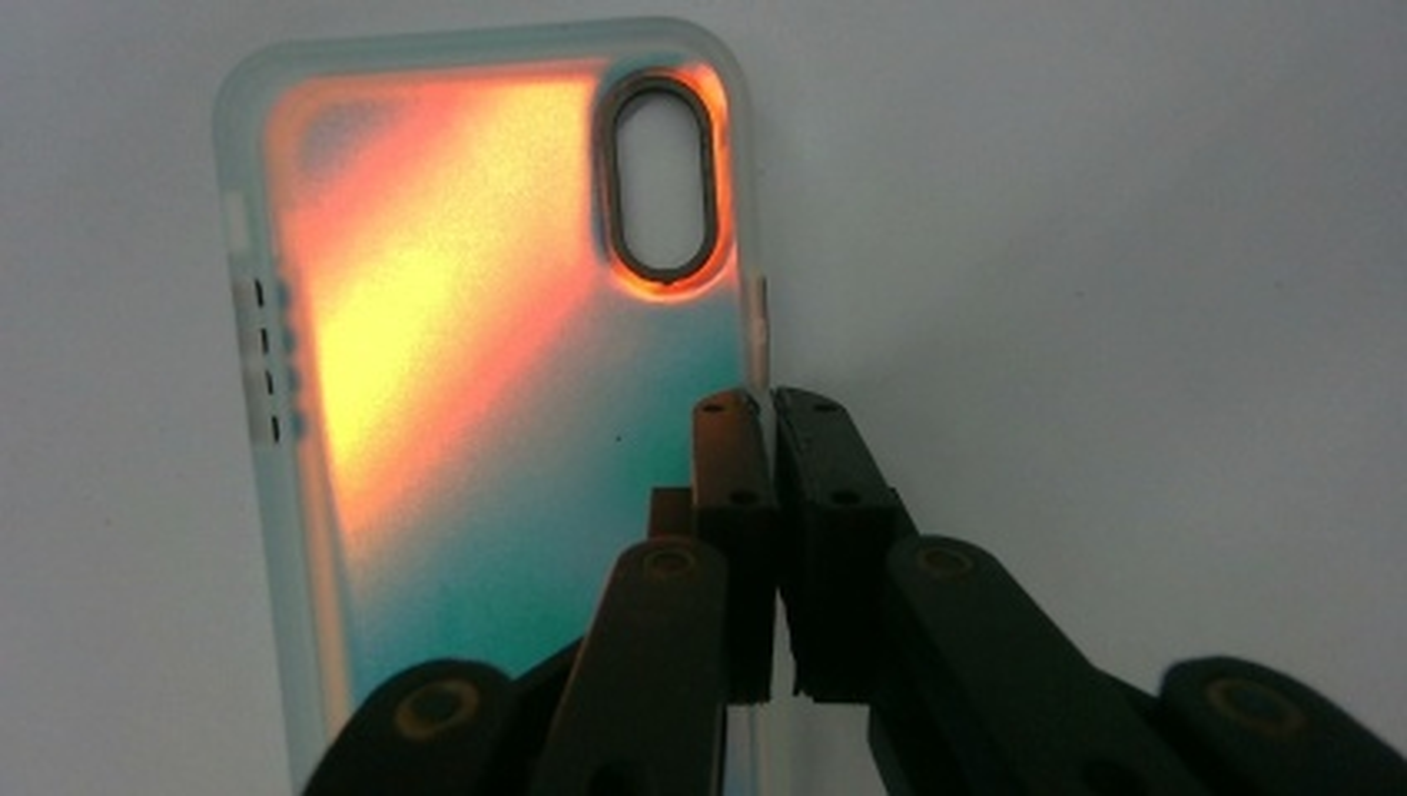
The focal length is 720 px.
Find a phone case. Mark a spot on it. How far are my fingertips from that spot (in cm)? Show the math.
Where the fingertips would meet: at (764, 445), depth ≈ 11.4 cm
Phone case: at (486, 359), depth ≈ 11.3 cm
Ahead = object depth − fingertip depth = 11.3 − 11.4 = -0.1 cm
Right of the fingertips ≈ -4.4 cm
Down from the fingertips ≈ -1.3 cm
Distance = √(ahead² + right² + down²) = √((-0.1)² + (-4.4)² + (-1.3)²) = 4.6 cm
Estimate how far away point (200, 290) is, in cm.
11.2
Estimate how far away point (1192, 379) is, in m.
0.120
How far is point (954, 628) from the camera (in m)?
0.061
